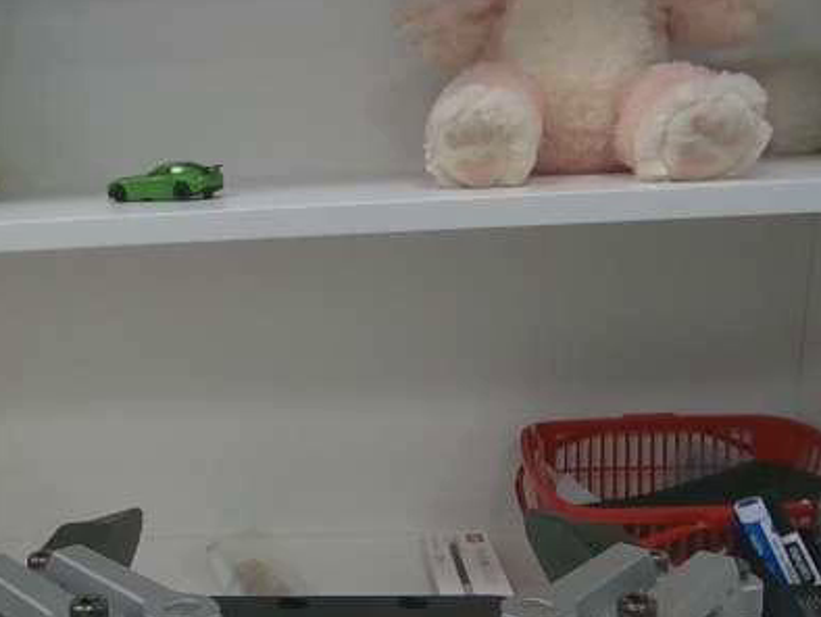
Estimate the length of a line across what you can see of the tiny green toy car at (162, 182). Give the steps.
Actual size ~ 7.7 cm
Edges: (110, 185), (221, 179)
Apparent size = sqrt((221 - 110)**2 + (185 - 179)**2) = 111 px
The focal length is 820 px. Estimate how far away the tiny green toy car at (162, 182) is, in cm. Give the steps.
Distance = focal length * actual size / apparent size = 820 * 7.7 / 111 = 56.9 cm
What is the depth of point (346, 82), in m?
0.682
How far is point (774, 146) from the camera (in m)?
0.604
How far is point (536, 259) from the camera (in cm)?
71.0
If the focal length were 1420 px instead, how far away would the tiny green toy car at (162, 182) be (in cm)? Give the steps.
Distance = focal length * actual size / apparent size = 1420 * 7.7 / 111 = 98.5 cm
